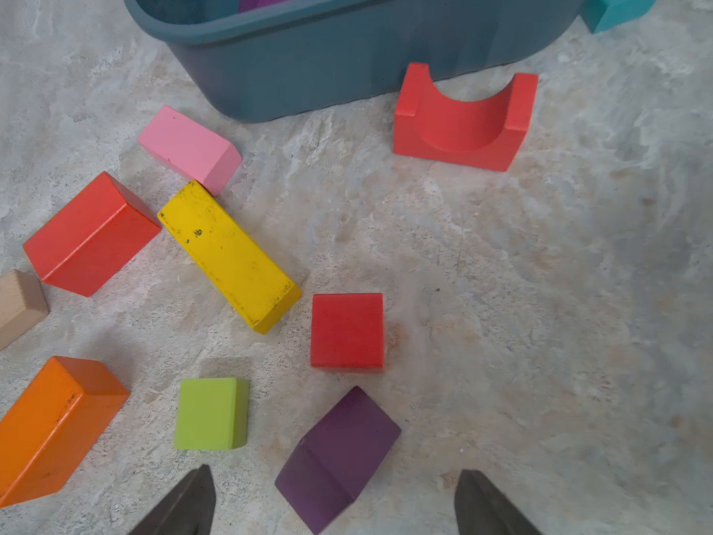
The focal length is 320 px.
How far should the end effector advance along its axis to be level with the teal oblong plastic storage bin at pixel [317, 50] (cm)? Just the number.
13.1
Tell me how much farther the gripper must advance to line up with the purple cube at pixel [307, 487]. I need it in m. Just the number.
0.023
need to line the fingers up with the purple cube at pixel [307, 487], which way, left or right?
left
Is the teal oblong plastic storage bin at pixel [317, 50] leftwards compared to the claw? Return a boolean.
true
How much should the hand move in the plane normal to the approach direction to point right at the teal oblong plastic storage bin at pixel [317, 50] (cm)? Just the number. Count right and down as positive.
-1.1, -11.7
